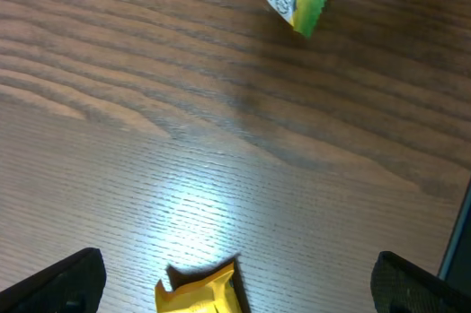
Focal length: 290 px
Prompt: Distance the end effector must still advance to come level with the yellow packet located at (x=202, y=301)? Give it in centimeters. Roughly is fine. Spell it out.
Response: six centimetres

Prompt: The yellow packet located at (x=202, y=301), left or right of the fingertips, and how much? Give it in centimeters. Roughly is fine. Spell it out.
Response: two centimetres to the left

Prompt: From what the wrist cam shows, up or down to be dead-on the yellow packet located at (x=202, y=301)?
Response: down

